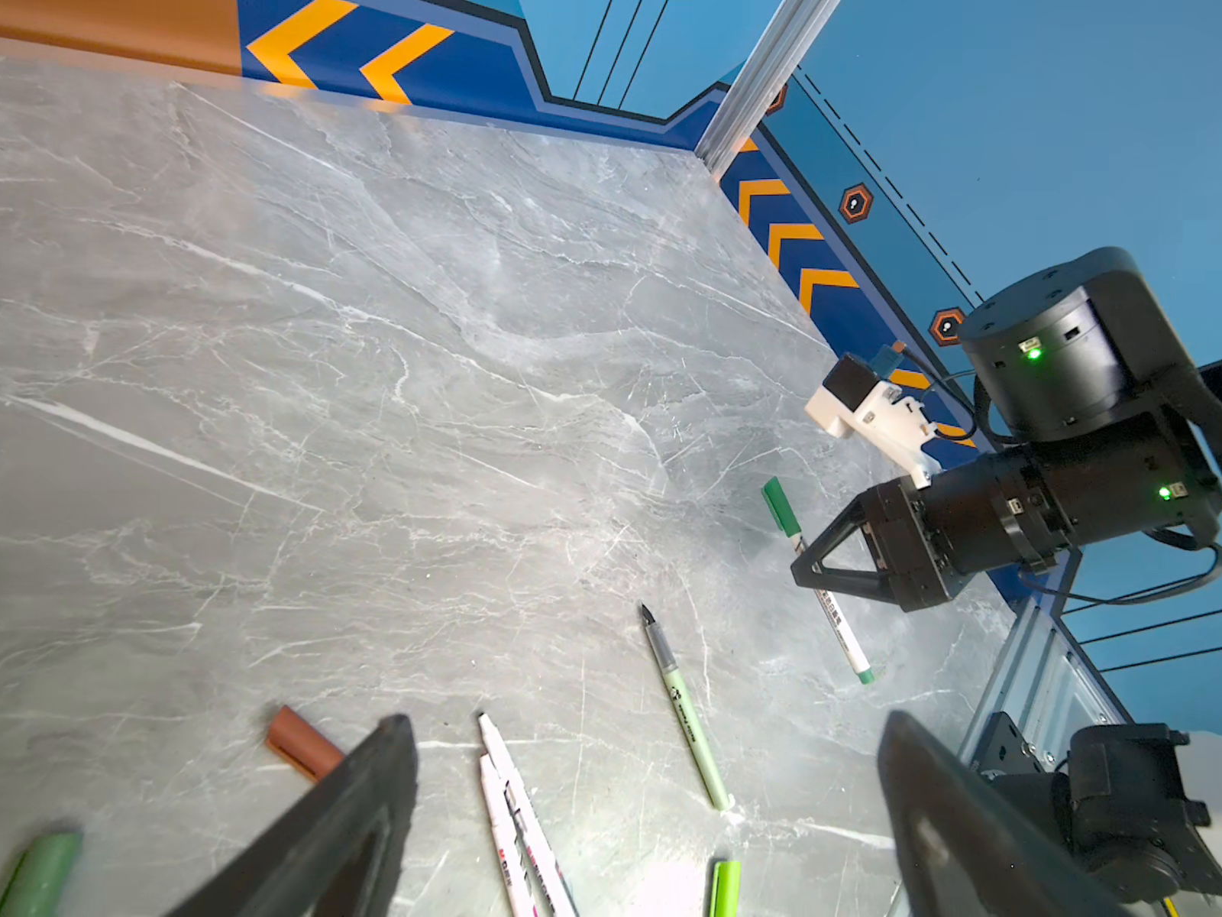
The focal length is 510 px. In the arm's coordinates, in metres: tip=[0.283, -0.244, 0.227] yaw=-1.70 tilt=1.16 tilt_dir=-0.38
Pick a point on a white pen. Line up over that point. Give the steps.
White pen: at (549, 873)
Going straight down, the gripper lands at: (419, 810)
Gap right in the image ≈ 0.064 m
Gap up in the image ≈ -0.023 m
Image right, in the arm's axes = (cos(yaw), sin(yaw)) = (cos(-1.70), sin(-1.70)) = (-0.129, -0.992)
Image up, in the arm's axes = (-sin(yaw), cos(yaw)) = (0.992, -0.129)
Move = gap right × image right + gap up × image up = 0.064 × (-0.129, -0.992) + (-0.023) × (0.992, -0.129) = (-0.031, -0.061) m
Goal = tip + move = (0.283, -0.244) + (-0.031, -0.061) = (0.252, -0.305) m
Distance to move = √((-0.031)² + (-0.061)²) = 0.068 m
Lined up already (within 0.02 m)? 0.068 ≥ 0.02, so no
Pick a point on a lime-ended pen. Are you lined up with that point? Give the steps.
Lime-ended pen: at (677, 685)
Going straight down, the gripper lands at: (419, 810)
Gap right in the image ≈ 0.140 m
Gap up in the image ≈ 0.066 m
Image right, in the arm's axes = (cos(yaw), sin(yaw)) = (cos(-1.70), sin(-1.70)) = (-0.129, -0.992)
Image up, in the arm's axes = (-sin(yaw), cos(yaw)) = (0.992, -0.129)
Move = gap right × image right + gap up × image up = 0.140 × (-0.129, -0.992) + 0.066 × (0.992, -0.129) = (0.047, -0.147) m
Goal = tip + move = (0.283, -0.244) + (0.047, -0.147) = (0.330, -0.391) m
Distance to move = √(0.047² + (-0.147)²) = 0.154 m
Lined up (within 0.02 m)? 0.154 ≥ 0.02, so no
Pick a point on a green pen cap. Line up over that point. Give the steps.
Green pen cap: at (773, 491)
Going straight down, the gripper lands at: (419, 810)
Gap right in the image ≈ 0.229 m
Gap up in the image ≈ 0.216 m
Image right, in the arm's axes = (cos(yaw), sin(yaw)) = (cos(-1.70), sin(-1.70)) = (-0.129, -0.992)
Image up, in the arm's axes = (-sin(yaw), cos(yaw)) = (0.992, -0.129)
Move = gap right × image right + gap up × image up = 0.229 × (-0.129, -0.992) + 0.216 × (0.992, -0.129) = (0.185, -0.255) m
Goal = tip + move = (0.283, -0.244) + (0.185, -0.255) = (0.468, -0.499) m
Distance to move = √(0.185² + (-0.255)²) = 0.315 m
Lined up already (within 0.02 m)? 0.315 ≥ 0.02, so no
